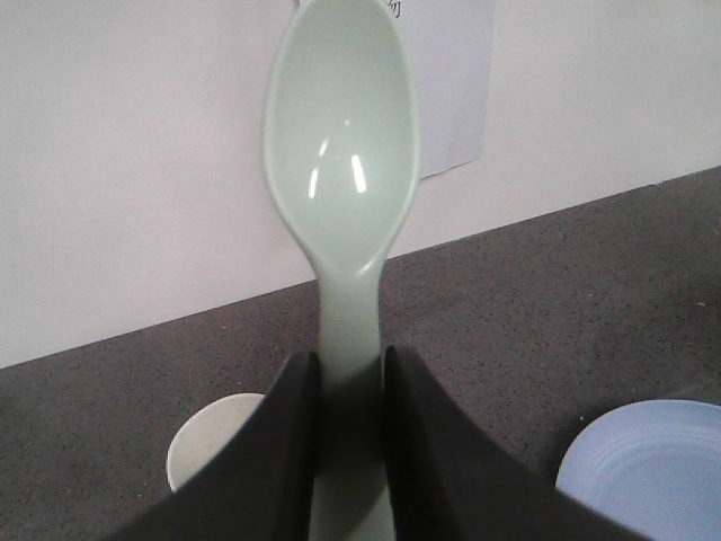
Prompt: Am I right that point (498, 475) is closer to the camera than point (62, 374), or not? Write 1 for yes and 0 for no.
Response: 1

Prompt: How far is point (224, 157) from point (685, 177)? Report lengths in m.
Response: 0.588

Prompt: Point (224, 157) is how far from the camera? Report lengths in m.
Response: 0.542

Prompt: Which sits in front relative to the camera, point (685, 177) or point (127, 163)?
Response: point (127, 163)

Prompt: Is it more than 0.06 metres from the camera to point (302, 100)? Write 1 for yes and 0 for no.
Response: 1

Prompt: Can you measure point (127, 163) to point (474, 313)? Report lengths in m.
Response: 0.380

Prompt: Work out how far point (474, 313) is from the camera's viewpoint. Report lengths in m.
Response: 0.597

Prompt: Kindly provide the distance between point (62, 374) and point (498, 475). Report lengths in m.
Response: 0.636

